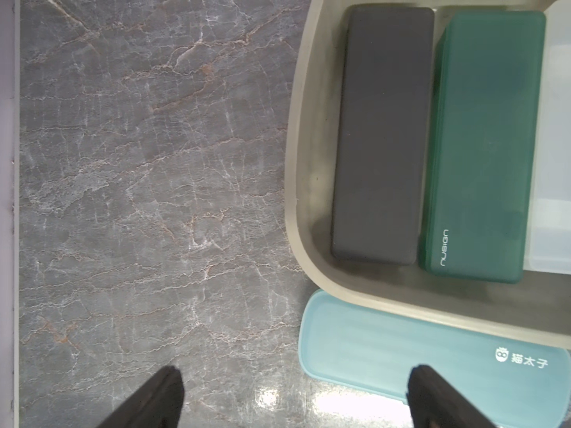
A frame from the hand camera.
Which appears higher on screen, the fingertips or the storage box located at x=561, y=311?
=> The storage box located at x=561, y=311.
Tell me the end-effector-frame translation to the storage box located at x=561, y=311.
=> Right 8.9 inches; down 2.6 inches; forward 4.1 inches.
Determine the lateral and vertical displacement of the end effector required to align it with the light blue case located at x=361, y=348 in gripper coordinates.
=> Right 2.5 inches; down 4.0 inches.
